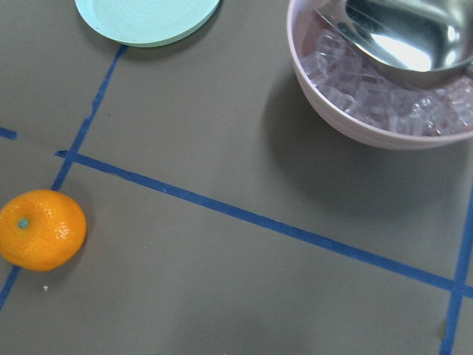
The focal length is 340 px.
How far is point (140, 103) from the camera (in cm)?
38.0
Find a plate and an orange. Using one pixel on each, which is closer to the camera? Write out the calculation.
Plate: pixel (131, 22), depth ≈ 40.5 cm
Orange: pixel (43, 223), depth ≈ 30.2 cm
Depths: 30.2 < 40.5
Answer: orange
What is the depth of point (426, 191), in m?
0.330
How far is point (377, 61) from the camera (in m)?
0.282
